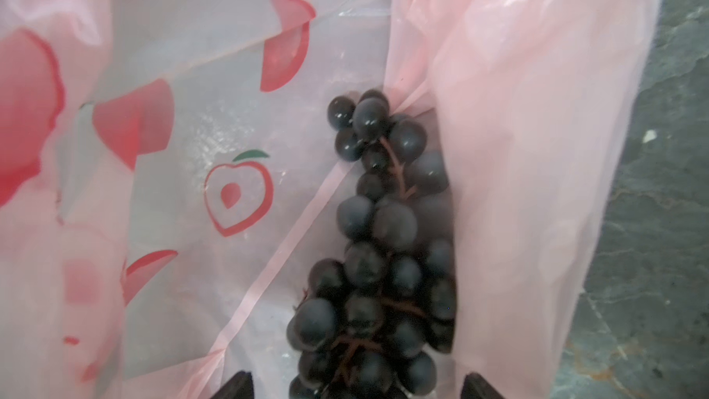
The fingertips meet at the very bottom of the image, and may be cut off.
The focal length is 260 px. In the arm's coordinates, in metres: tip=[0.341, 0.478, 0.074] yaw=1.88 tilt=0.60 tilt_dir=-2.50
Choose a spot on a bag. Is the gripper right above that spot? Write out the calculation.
Bag: pixel (175, 181)
Where the gripper would land: (364, 366)
Error right in the picture ≈ -0.142 m
Error up in the picture ≈ 0.095 m
Picture right, in the arm's axes = (cos(yaw), sin(yaw)) = (cos(1.88), sin(1.88)) = (-0.304, 0.953)
Picture up, in the arm's axes = (-sin(yaw), cos(yaw)) = (-0.953, -0.304)
Move = error right × picture right + error up × picture up = -0.142 × (-0.304, 0.953) + 0.095 × (-0.953, -0.304) = (-0.047, -0.164) m
Target = tip + move = (0.341, 0.478) + (-0.047, -0.164) = (0.294, 0.314) m
Distance to move = √((-0.047)² + (-0.164)²) = 0.171 m
Lined up (within 0.02 m)? 0.171 ≥ 0.02, so no
